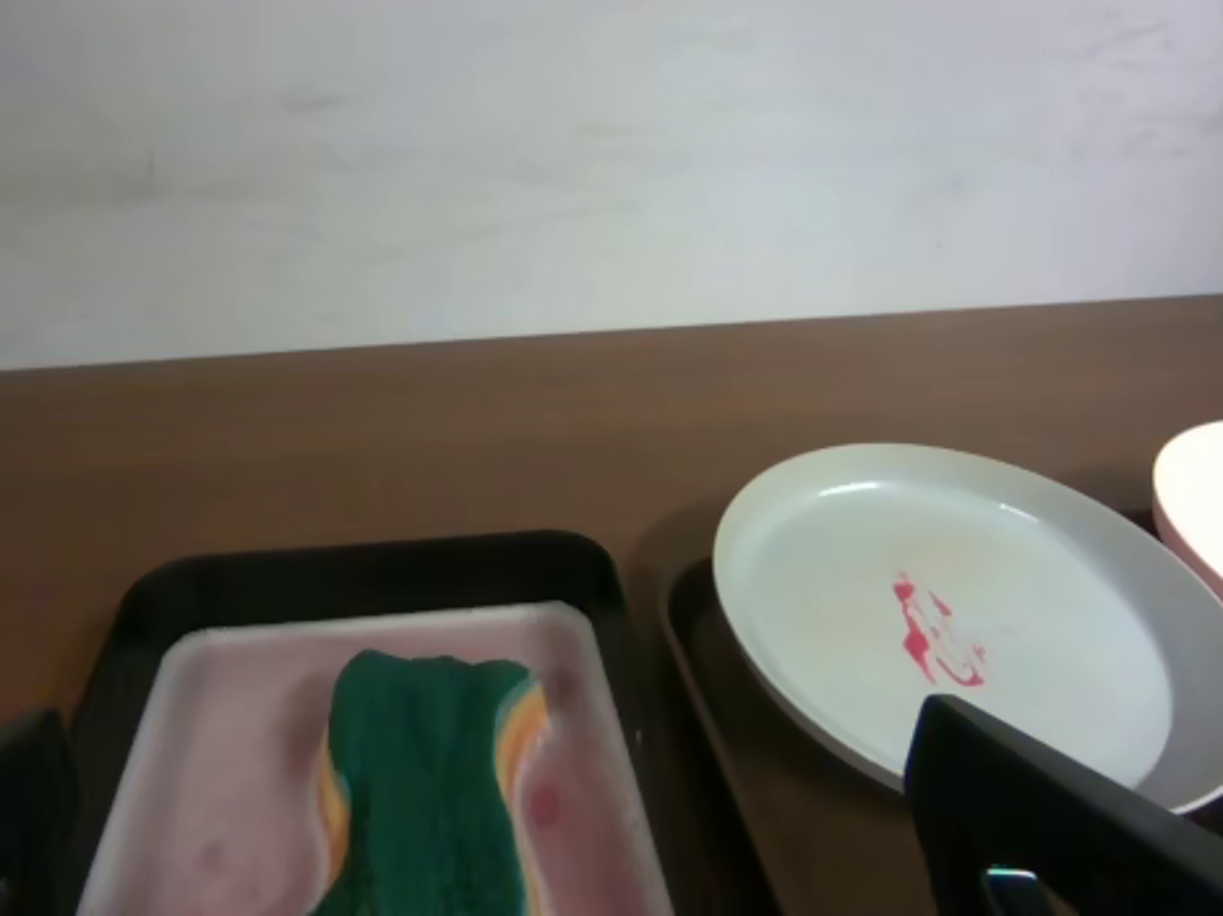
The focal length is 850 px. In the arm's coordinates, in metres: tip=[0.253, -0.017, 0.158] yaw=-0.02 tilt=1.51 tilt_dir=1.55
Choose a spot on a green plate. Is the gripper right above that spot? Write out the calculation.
Green plate: pixel (992, 617)
Spot straight below the gripper: below the picture
Offset right in the picture ≈ 0.194 m
Offset up in the picture ≈ 0.192 m
Picture right, in the arm's axes = (cos(yaw), sin(yaw)) = (cos(-0.02), sin(-0.02)) = (1.000, -0.020)
Picture up, in the arm's axes = (-sin(yaw), cos(yaw)) = (0.020, 1.000)
Move = offset right × picture right + offset up × picture up = 0.194 × (1.000, -0.020) + 0.192 × (0.020, 1.000) = (0.198, 0.188) m
Goal = tip + move = (0.253, -0.017) + (0.198, 0.188) = (0.451, 0.171) m
Distance to move = √(0.198² + 0.188²) = 0.273 m
Lined up (within 0.02 m)? 0.273 ≥ 0.02, so no
